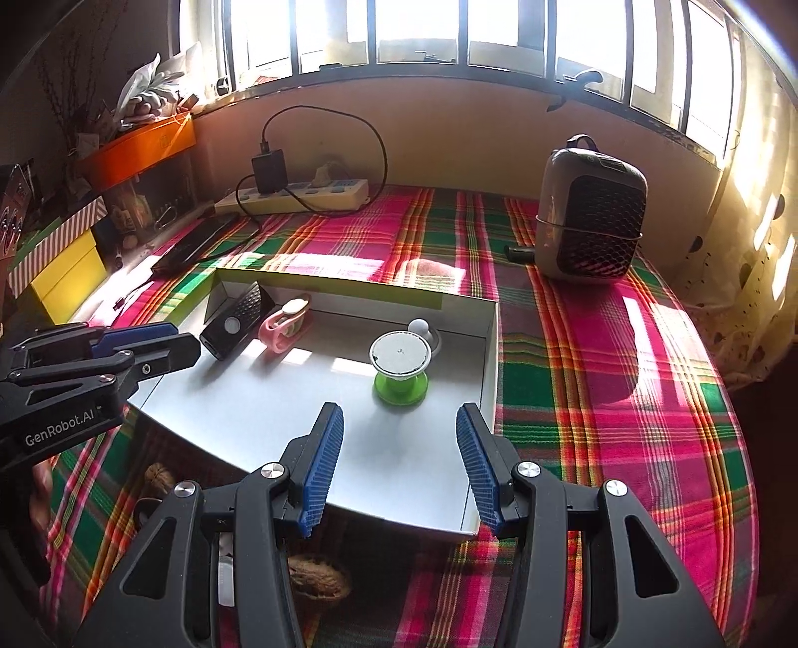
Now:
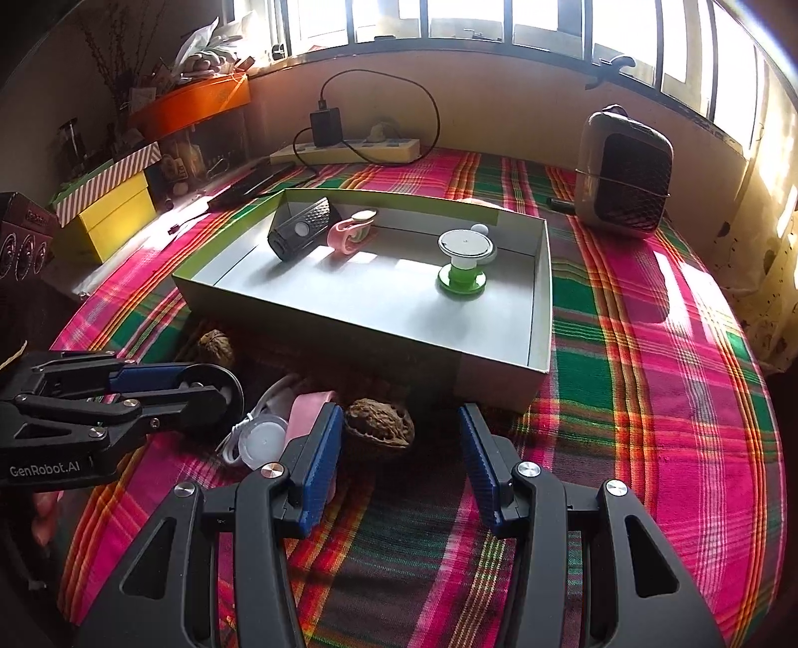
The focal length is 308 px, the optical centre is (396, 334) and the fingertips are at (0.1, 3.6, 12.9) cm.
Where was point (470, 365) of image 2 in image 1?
[401, 527]
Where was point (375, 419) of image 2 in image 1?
[308, 579]
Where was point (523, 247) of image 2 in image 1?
[473, 331]
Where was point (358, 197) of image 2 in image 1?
[291, 280]
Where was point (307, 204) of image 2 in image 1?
[240, 287]
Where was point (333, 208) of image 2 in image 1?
[266, 293]
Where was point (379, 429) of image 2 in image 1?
[313, 587]
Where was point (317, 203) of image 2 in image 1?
[248, 289]
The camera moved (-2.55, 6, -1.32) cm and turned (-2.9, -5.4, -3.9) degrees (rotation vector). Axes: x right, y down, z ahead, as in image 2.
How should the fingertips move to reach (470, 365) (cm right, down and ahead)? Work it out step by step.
Same point in image 1: (401, 527)
Lens distortion: too large to triangulate
Estimated depth ≈ 12.7 cm
Right of the camera = (x - centre x) * depth / focal length = (470 - 396) * 12.7 / 308 = 3.1 cm
Down from the camera = (y - centre y) * depth / focal length = (365 - 334) * 12.7 / 308 = 1.3 cm
Offset = (right, down, depth) - fingertips = (3.1, 1.3, 12.7) - (0.1, 3.6, 12.9) = (3.0, -2.3, -0.2) cm
Would closing now pinch that exact spot? no
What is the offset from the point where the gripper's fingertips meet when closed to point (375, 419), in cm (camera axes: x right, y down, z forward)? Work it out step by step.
Same point in image 1: (308, 579)
Lens distortion: too large to triangulate
Estimated depth ≈ 11.4 cm
Right of the camera ≈ -0.8 cm
Down from the camera ≈ 3.3 cm
Offset = (right, down, depth) - fingertips = (-0.8, 3.3, 11.4) - (0.1, 3.6, 12.9) = (-0.9, -0.3, -1.5) cm
Would closing now pinch that exact spot? yes
